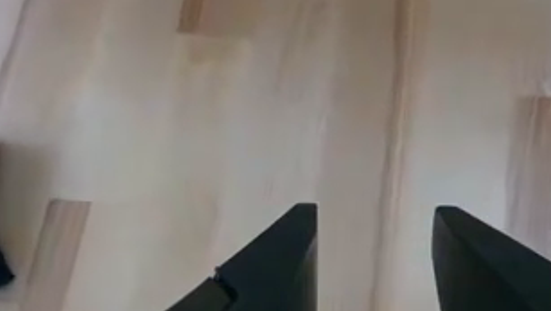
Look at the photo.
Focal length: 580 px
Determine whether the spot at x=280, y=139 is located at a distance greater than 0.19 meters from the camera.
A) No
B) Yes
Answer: B)
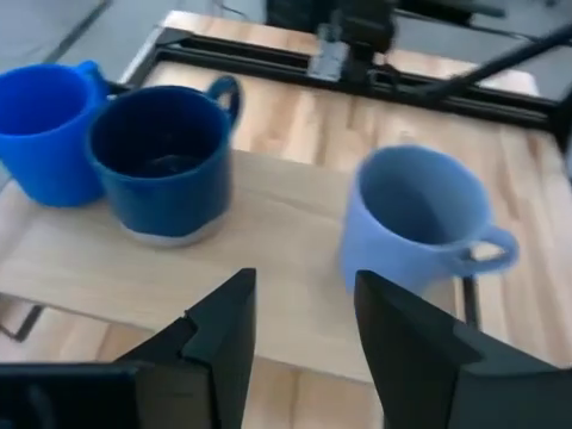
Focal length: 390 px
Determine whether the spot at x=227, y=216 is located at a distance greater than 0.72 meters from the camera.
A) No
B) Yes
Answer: A)
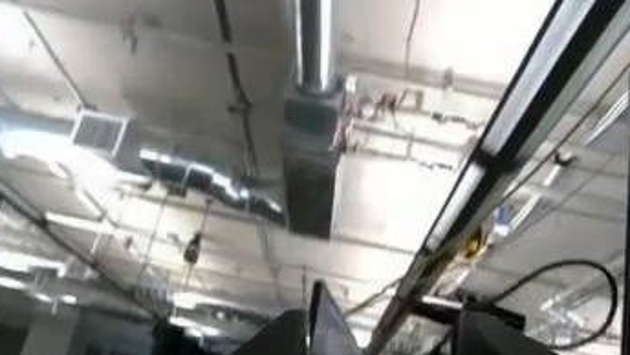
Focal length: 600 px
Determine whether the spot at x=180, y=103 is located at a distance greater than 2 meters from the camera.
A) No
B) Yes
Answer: B)
